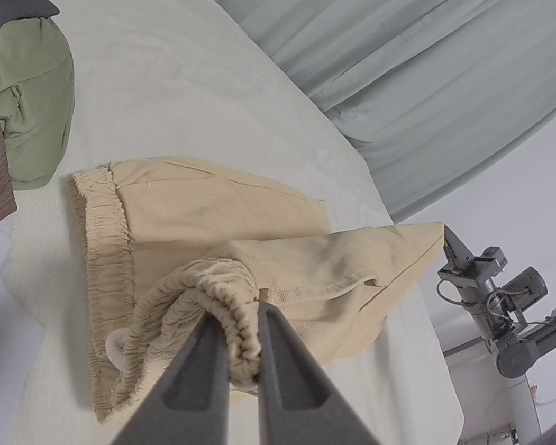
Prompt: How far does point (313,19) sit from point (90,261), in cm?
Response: ~118.3 cm.

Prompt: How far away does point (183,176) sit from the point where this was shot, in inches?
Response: ~9.5 in.

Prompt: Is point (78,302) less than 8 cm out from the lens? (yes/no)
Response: No.

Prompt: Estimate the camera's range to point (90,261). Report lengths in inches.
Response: ~5.8 in.

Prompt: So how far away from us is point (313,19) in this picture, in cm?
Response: ~93.0 cm.

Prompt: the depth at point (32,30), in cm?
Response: ~11.9 cm.

